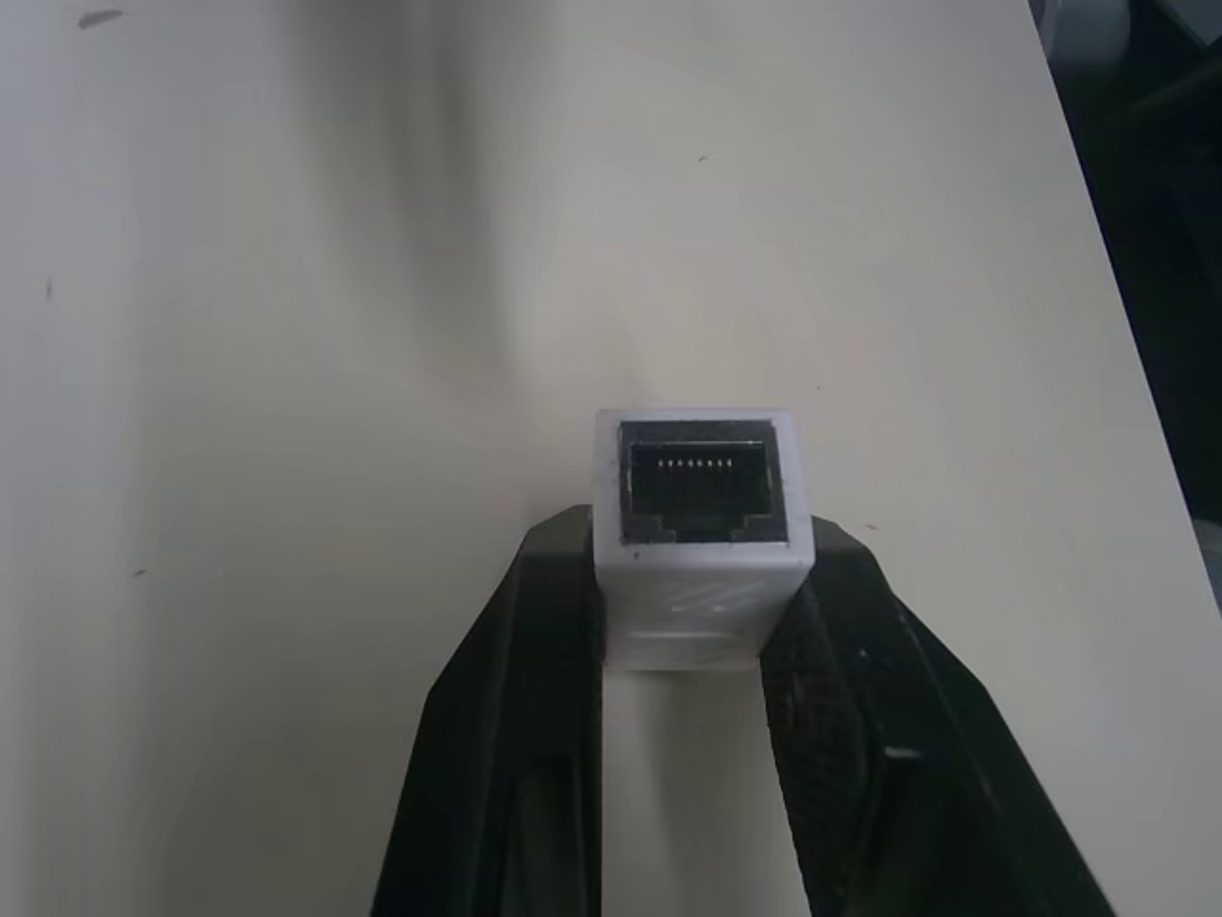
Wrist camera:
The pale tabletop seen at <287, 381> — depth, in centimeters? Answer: Roughly 10.5 cm.
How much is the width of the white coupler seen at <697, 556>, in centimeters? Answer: 2.1 cm or so.
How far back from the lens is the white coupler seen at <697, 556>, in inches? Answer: The camera is 2.8 in from the white coupler seen at <697, 556>.
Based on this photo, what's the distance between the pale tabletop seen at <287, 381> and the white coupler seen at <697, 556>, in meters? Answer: Approximately 0.067 m.
